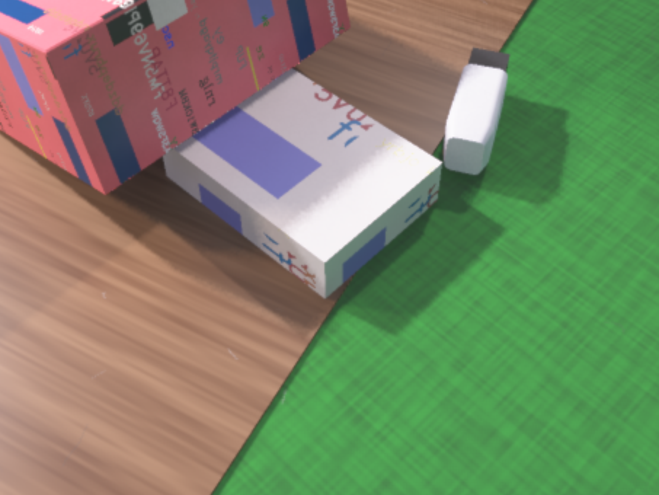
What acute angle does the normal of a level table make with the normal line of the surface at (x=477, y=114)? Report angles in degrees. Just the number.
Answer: 0
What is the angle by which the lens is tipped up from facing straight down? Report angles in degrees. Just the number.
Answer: 38
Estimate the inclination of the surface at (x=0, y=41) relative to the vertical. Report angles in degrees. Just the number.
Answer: 0
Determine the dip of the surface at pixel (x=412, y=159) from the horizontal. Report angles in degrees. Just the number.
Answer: 0
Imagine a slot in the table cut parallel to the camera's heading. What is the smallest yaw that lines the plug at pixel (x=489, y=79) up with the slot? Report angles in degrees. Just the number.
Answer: 17
